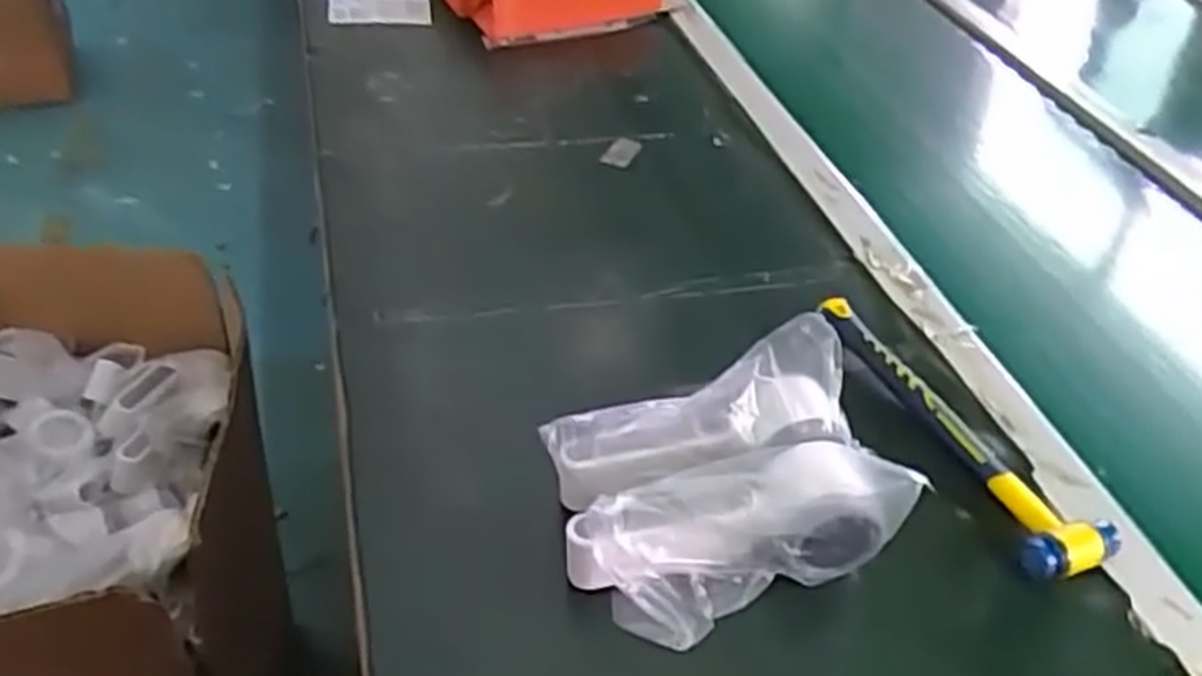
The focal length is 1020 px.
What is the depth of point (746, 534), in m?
0.50
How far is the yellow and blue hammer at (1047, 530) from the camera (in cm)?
64.0
